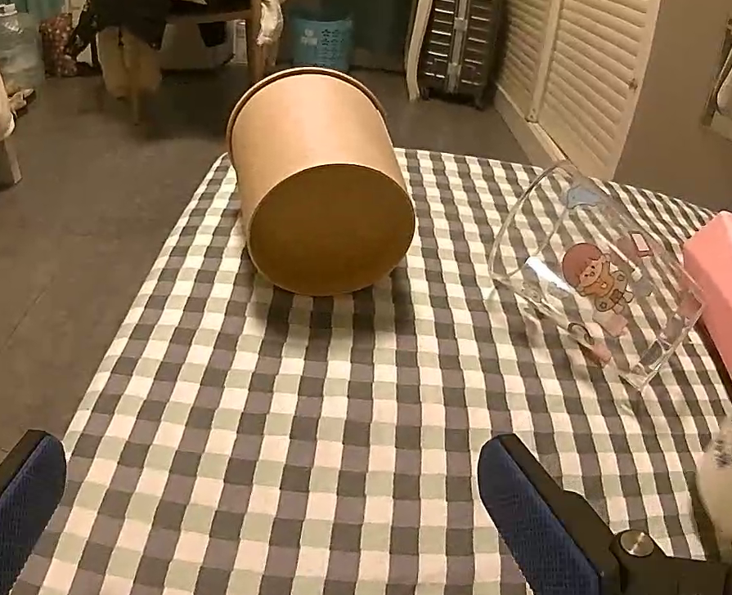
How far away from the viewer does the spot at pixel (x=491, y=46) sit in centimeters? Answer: 190.4
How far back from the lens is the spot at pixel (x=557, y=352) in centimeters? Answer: 22.3
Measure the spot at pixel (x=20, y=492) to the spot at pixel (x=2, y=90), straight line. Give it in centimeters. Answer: 138.7
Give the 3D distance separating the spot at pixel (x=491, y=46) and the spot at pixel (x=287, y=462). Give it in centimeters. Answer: 214.6
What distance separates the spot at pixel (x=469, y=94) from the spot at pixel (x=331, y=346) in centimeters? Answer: 214.3
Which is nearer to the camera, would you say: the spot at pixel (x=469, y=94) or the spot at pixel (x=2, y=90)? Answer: spot at pixel (x=2, y=90)
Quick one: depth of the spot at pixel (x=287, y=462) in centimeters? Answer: 16.1
